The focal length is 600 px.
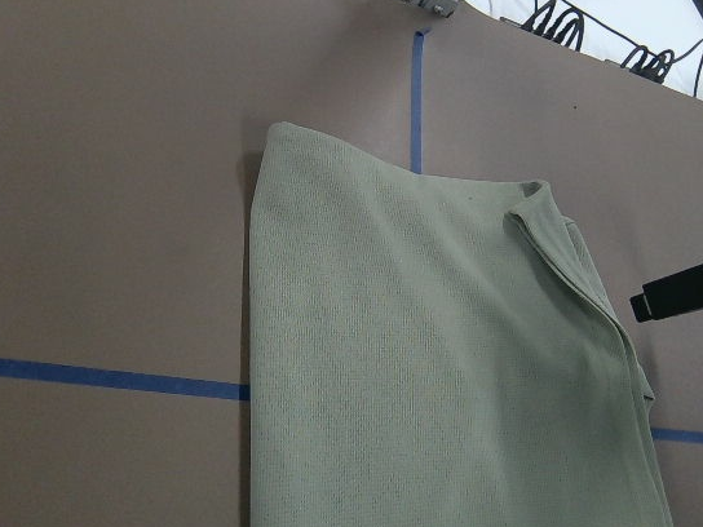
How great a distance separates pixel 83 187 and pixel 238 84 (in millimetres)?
142

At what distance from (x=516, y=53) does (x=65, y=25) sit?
0.41 m

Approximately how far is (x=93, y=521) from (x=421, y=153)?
35.7 cm

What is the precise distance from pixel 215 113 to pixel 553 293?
31.1 cm

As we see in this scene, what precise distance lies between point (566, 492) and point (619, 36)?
663mm

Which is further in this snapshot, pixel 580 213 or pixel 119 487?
pixel 580 213

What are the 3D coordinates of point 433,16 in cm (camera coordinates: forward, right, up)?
(57.2, 7.9, 23.8)

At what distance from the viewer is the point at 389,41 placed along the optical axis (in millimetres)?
539

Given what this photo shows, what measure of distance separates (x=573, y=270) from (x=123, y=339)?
0.37m

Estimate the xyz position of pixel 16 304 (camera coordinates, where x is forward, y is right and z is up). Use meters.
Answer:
(0.352, -0.192, -0.023)

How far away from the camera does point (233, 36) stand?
1.553 feet

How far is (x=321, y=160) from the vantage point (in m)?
0.46

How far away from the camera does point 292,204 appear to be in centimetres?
43.9

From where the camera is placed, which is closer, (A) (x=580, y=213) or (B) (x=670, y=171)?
(A) (x=580, y=213)

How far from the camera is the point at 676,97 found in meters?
0.69

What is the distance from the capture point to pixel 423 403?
16.86 inches

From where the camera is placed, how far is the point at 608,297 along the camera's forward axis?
54.3cm

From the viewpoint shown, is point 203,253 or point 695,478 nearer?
point 203,253

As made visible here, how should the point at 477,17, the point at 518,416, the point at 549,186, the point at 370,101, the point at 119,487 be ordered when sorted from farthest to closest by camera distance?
1. the point at 477,17
2. the point at 549,186
3. the point at 370,101
4. the point at 518,416
5. the point at 119,487

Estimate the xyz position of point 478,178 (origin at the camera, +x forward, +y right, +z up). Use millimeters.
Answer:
(529, 113, 75)

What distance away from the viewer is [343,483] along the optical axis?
386mm

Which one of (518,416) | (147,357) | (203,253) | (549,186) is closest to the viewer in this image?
(147,357)

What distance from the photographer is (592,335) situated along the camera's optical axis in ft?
1.67
